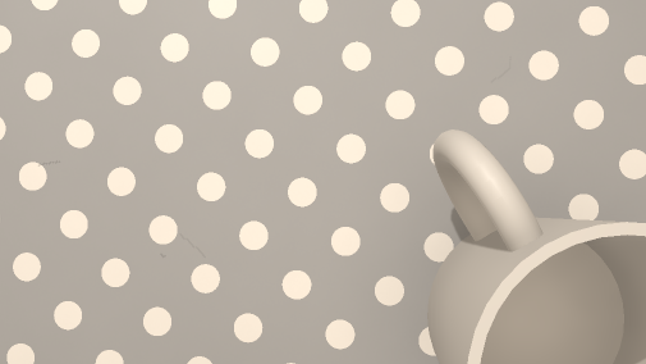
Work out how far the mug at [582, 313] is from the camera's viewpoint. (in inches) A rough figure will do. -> 9 in
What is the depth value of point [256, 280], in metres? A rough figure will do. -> 0.23 m
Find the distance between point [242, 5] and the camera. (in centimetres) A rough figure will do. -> 24 cm
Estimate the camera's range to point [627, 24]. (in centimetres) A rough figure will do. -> 22 cm
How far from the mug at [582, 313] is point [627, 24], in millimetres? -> 111 mm
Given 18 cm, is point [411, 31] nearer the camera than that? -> No
